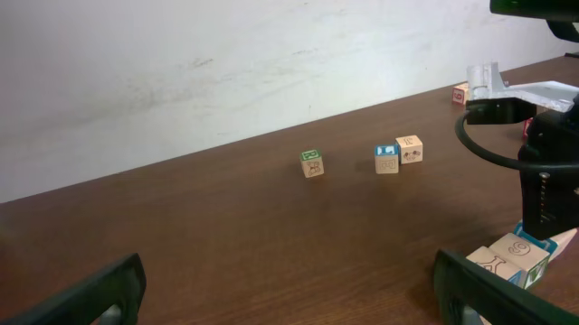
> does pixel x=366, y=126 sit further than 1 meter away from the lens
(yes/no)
no
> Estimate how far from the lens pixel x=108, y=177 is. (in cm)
The camera is 60.9 centimeters from pixel x=108, y=177.
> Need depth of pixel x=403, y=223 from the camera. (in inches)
Depth: 13.0 inches.
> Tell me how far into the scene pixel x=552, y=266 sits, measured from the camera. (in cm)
I'd say 25.1 centimeters.
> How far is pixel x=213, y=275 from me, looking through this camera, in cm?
32.4 centimeters, roughly.
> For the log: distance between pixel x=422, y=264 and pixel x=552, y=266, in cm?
~10.4 centimeters
